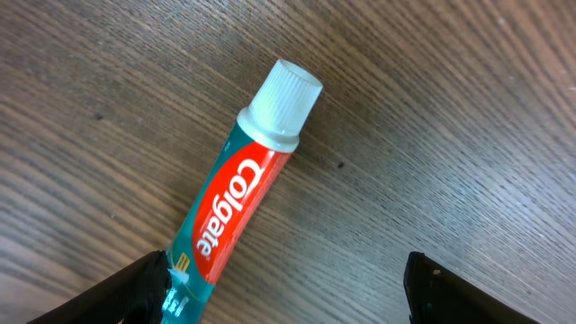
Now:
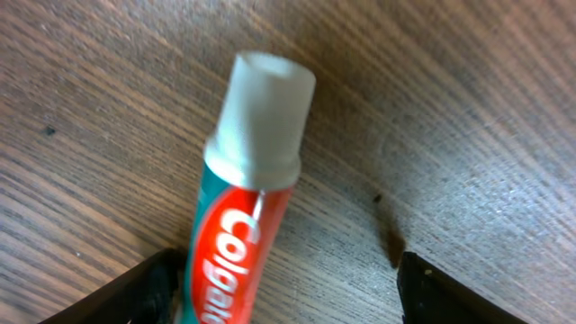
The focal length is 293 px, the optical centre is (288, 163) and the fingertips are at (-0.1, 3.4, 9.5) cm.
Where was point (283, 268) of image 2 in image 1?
[272, 224]
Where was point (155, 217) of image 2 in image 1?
[173, 183]
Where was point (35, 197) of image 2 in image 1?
[83, 169]
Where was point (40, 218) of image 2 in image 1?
[85, 186]
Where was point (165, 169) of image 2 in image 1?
[182, 145]
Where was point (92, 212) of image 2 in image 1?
[125, 180]
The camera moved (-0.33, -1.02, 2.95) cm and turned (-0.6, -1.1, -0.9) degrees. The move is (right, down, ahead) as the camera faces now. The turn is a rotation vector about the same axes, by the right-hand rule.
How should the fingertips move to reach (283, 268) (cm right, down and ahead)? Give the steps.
In image 1: (272, 224)
Lens distortion: small
With the camera's turn undone = (272, 224) rotated by (0.6, 1.1, 0.9) degrees = (277, 221)
Shift in y = 221 - 268 = -47 px
Pixels from centre = 221 - 163 = 58 px
Depth = (focal length * move down - pixels from centre * move ahead) / shift = (293 * (-1.02) - 58 * 2.95) / (-47) = (-298.86 - 171.1) / (-47) = -469.96 / (-47) = 10.0 cm
Right of the camera = (x - centre x) * depth / focal length = (283 - 288) * 10.0 / 293 = -0.2 cm
Down from the camera = (y - centre y) * depth / focal length = (268 - 163) * 10.0 / 293 = 3.6 cm
Offset = (right, down, depth) - fingertips = (-0.2, 3.6, 10.0) - (-0.1, 3.4, 9.5) = (-0.1, 0.2, 0.5) cm
Would the fingertips close on that exact spot? yes
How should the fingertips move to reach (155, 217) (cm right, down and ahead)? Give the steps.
In image 1: (173, 183)
Lens distortion: small
With the camera's turn undone = (173, 183) rotated by (0.6, 1.1, 0.9) degrees = (179, 178)
Shift in y = 178 - 217 = -39 px
Pixels from centre = 178 - 163 = 15 px
Depth = (focal length * move down - pixels from centre * move ahead) / shift = (293 * (-1.02) - 15 * 2.95) / (-39) = (-298.86 - 44.25) / (-39) = -343.11 / (-39) = 8.8 cm
Right of the camera = (x - centre x) * depth / focal length = (155 - 288) * 8.8 / 293 = -4.0 cm
Down from the camera = (y - centre y) * depth / focal length = (217 - 163) * 8.8 / 293 = 1.6 cm
Offset = (right, down, depth) - fingertips = (-4.0, 1.6, 8.8) - (-0.1, 3.4, 9.5) = (-3.9, -1.8, -0.7) cm
Would the fingertips close on that exact spot? no
